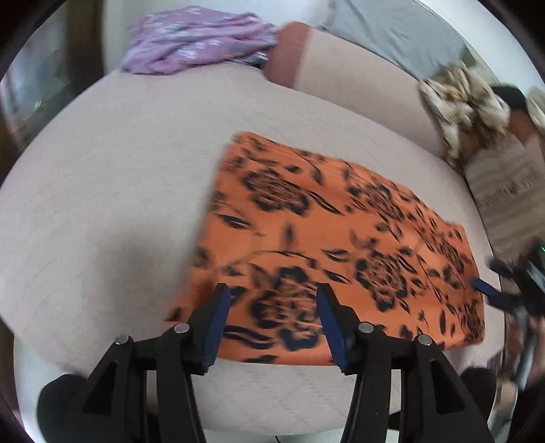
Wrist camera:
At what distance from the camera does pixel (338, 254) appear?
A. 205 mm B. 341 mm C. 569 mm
A
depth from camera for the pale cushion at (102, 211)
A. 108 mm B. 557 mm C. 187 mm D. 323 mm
C
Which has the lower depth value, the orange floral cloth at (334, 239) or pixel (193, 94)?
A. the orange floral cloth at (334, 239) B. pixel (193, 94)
A
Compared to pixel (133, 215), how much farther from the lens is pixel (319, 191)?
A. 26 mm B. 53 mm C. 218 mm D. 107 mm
B
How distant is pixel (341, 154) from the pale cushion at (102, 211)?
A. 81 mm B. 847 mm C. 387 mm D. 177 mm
C
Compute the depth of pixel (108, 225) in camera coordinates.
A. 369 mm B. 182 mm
B
